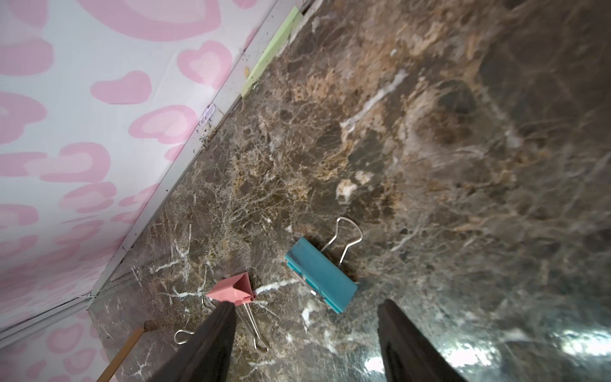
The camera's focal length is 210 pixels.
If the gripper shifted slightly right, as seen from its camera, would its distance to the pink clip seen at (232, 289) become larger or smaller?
Larger.
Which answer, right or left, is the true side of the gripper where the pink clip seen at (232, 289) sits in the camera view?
Left.
